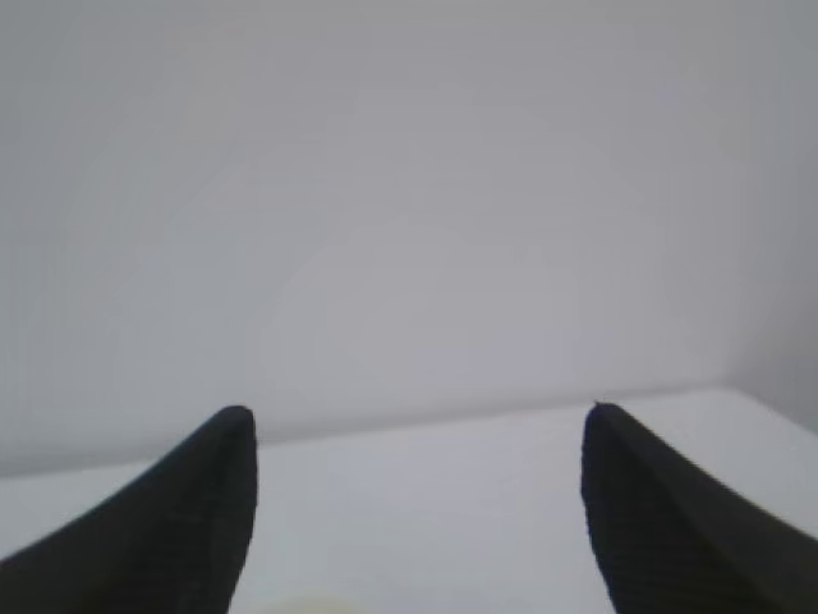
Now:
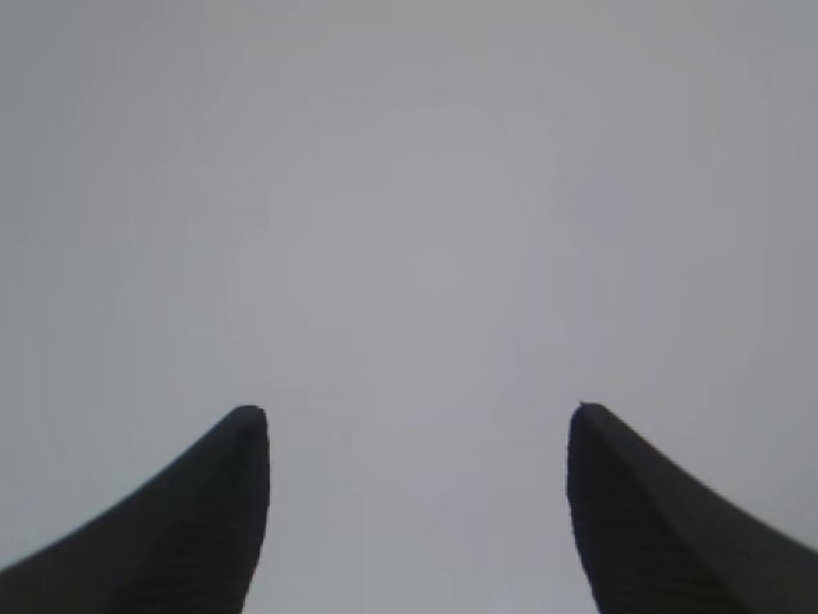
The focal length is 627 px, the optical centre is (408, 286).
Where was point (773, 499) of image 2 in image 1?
out of view
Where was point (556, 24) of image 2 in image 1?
out of view
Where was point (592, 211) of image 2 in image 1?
out of view
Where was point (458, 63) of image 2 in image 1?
out of view
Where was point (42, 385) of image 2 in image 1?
out of view
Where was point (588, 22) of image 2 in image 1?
out of view
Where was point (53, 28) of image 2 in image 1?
out of view
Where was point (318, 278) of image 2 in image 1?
out of view
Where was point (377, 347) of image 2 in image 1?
out of view
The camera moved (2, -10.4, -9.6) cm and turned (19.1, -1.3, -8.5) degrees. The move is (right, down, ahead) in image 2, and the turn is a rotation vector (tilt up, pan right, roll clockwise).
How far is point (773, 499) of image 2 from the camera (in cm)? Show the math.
Match in image 1: out of view, so can't triangulate
Depth by eye ≈ 52.0 cm
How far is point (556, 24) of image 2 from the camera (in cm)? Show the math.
Match in image 1: out of view, so can't triangulate
Depth by eye ≈ 49.6 cm
